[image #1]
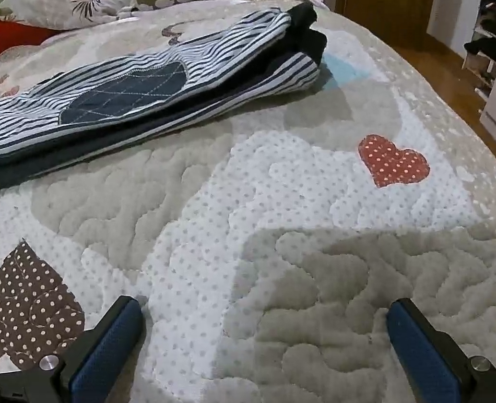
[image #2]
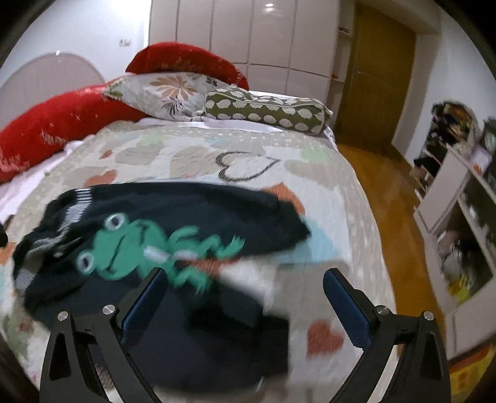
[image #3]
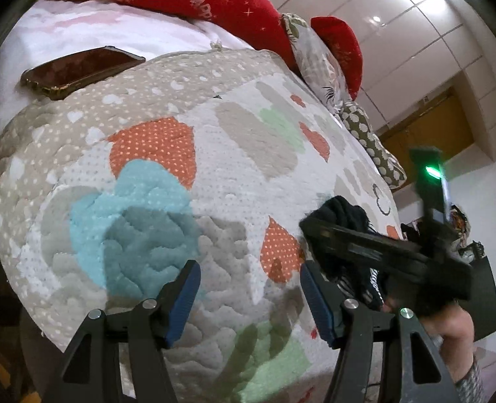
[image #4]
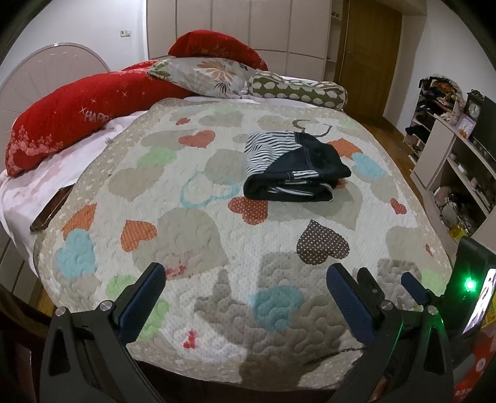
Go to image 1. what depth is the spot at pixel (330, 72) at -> 22.6 cm.
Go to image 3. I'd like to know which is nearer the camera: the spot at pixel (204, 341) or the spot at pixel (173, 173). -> The spot at pixel (204, 341).
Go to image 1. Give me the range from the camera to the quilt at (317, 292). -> 10.3 cm.
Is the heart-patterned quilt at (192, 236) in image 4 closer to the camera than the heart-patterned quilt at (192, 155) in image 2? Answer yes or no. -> Yes.
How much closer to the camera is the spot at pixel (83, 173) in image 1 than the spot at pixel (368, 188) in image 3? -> 31.9 cm.
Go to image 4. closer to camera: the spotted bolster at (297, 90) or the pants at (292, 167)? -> The pants.
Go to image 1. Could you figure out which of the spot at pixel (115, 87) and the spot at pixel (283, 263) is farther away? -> The spot at pixel (115, 87).
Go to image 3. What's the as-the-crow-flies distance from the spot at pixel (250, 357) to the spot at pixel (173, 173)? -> 14.4 cm.
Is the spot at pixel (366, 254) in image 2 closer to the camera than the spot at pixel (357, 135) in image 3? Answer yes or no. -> Yes.
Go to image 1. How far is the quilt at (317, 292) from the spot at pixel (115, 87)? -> 21.7 cm.
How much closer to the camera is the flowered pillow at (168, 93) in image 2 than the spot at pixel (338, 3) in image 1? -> 151.9 cm.
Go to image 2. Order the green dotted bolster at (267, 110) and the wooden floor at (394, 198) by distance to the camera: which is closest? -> The green dotted bolster.
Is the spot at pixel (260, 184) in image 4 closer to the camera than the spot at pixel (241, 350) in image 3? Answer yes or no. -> No.
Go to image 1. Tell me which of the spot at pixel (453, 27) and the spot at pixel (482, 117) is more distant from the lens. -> The spot at pixel (453, 27).
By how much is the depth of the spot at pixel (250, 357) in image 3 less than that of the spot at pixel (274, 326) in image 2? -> 2.5 cm.
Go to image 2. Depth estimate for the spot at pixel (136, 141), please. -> 43.1 cm.
